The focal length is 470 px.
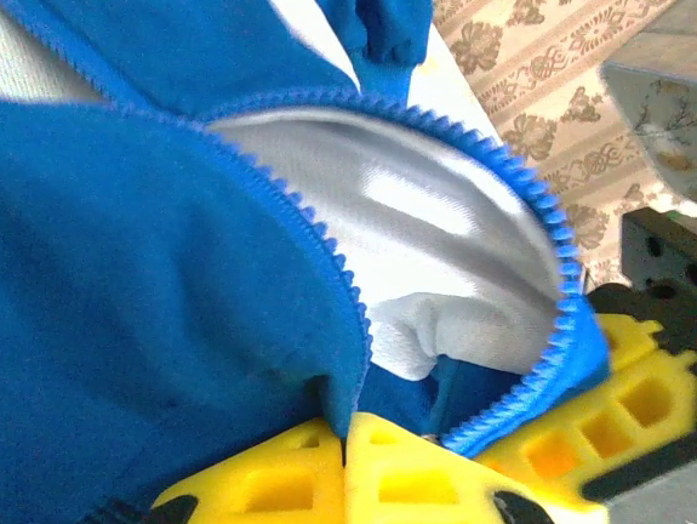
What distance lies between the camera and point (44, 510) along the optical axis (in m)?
0.076

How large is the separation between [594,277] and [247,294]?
66.9 cm

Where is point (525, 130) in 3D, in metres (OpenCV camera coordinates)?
(0.237, -0.176, 0.637)

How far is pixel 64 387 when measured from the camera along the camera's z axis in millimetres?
82

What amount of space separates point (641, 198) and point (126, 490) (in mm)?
667

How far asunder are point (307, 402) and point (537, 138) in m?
0.635

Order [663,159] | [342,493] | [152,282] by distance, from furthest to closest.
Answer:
[663,159] > [152,282] > [342,493]

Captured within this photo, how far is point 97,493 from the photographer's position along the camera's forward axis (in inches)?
3.03

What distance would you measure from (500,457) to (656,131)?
0.265 ft

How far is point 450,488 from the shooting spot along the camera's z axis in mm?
67

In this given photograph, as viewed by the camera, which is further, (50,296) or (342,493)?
(50,296)

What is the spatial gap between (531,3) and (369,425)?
653 millimetres

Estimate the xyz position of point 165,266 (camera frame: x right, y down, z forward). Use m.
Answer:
(-0.034, 0.001, 0.088)

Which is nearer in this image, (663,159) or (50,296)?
(50,296)

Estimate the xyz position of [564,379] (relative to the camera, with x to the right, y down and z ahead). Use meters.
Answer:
(0.049, 0.027, 0.108)

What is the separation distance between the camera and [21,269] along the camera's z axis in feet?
0.288

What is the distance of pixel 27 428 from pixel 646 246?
0.159m

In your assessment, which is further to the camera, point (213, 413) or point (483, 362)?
point (483, 362)

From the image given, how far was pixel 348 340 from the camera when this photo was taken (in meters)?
0.082

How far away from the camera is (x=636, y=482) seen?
93mm

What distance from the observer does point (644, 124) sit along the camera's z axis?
105 millimetres

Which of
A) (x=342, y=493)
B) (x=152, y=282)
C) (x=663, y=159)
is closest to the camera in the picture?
(x=342, y=493)

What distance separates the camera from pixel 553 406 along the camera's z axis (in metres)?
0.113
